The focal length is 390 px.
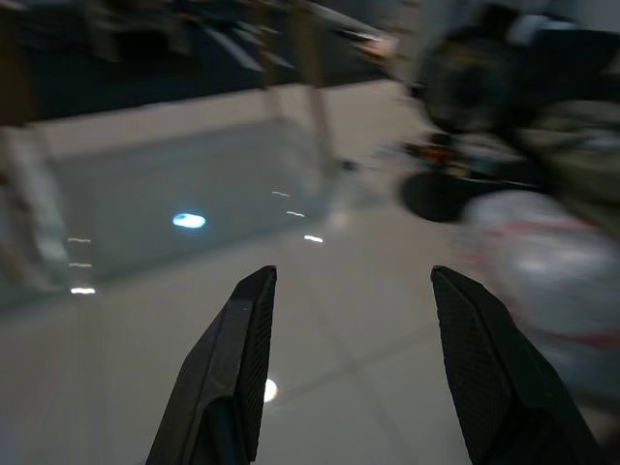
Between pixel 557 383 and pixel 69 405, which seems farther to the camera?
pixel 69 405

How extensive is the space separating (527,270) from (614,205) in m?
0.265

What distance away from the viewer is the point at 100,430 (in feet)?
2.637

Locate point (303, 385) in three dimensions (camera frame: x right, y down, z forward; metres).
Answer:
(-0.010, 0.350, 0.875)

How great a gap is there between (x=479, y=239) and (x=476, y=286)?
103.4cm

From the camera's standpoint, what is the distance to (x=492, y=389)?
2.87 inches

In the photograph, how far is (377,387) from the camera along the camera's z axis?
879 mm

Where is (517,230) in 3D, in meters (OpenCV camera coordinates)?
(0.500, 0.005, 0.933)

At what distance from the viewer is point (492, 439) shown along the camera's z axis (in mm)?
74

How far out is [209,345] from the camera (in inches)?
3.03

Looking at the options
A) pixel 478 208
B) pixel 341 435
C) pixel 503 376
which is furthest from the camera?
pixel 478 208

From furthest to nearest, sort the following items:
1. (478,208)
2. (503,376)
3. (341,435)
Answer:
(478,208)
(341,435)
(503,376)

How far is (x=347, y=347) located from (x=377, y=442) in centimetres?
21.6

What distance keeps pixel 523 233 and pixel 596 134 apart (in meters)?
0.315

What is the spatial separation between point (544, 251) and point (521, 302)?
126 millimetres

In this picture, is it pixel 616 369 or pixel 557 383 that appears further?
pixel 616 369

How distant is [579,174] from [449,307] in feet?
3.449

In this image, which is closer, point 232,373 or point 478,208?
point 232,373

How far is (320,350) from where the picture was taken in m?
0.940

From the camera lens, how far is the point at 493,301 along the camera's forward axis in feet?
0.291

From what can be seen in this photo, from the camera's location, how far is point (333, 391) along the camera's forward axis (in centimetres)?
86.8

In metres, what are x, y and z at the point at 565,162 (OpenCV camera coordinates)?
(0.635, -0.163, 0.964)

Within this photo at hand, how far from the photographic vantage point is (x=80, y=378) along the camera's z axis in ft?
2.857
